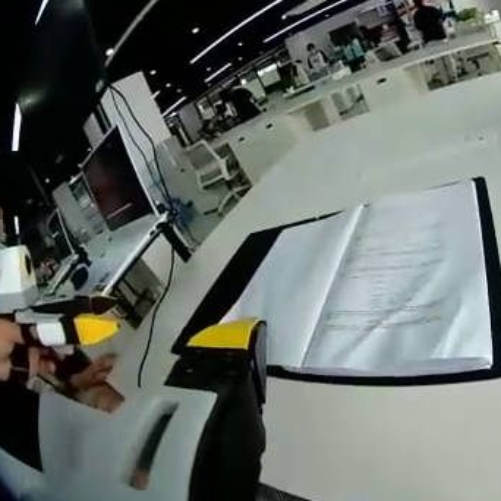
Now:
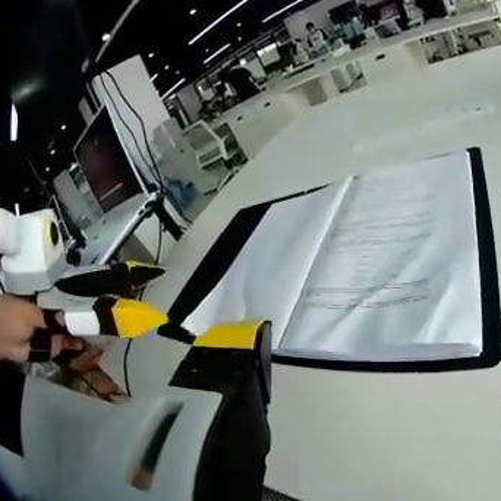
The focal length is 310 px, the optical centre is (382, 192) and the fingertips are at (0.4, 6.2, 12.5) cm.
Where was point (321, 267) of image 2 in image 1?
[338, 292]
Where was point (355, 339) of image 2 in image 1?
[375, 357]
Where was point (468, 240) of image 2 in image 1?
[476, 266]
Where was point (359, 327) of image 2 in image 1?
[379, 346]
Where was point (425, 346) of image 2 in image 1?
[441, 361]
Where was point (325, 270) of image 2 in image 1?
[343, 294]
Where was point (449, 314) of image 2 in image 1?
[462, 332]
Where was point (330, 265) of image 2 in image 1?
[347, 290]
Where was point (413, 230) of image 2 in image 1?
[424, 257]
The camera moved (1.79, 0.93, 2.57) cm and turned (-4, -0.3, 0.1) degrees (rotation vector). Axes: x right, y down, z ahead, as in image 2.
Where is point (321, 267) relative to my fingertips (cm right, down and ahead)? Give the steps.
In image 1: (338, 292)
Lens distortion: small
Corrected for the turn = (338, 292) rotated by (4, 0.3, -0.1) degrees = (341, 269)
Disparity in x = 341 − 321 = 20 px
Pixels from centre = 341 − 382 = -41 px
Depth = (focal length × move right − pixels from centre × move ahead) ÷ disparity = (310 × 1.79 − (-41) × 2.57) ÷ 20 = (554.9 − (-105.37)) ÷ 20 = 660.27 ÷ 20 = 33.0 cm
Right of the camera ≈ -6.7 cm
Down from the camera ≈ 8.2 cm
From the fingertips = (right, down, depth) − fingertips = (-6.7, 8.2, 33.0) − (0.4, 6.2, 12.5) = (-7.1, 2.0, 20.5) cm
Between the fingers? no
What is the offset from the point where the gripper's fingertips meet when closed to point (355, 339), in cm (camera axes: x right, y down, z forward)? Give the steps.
In image 1: (375, 357)
Lens distortion: too large to triangulate
Estimated depth ≈ 23.5 cm
Right of the camera ≈ -2.3 cm
Down from the camera ≈ 12.1 cm
From the fingertips = (right, down, depth) − fingertips = (-2.3, 12.1, 23.5) − (0.4, 6.2, 12.5) = (-2.7, 5.9, 11.0) cm
Between the fingers? no
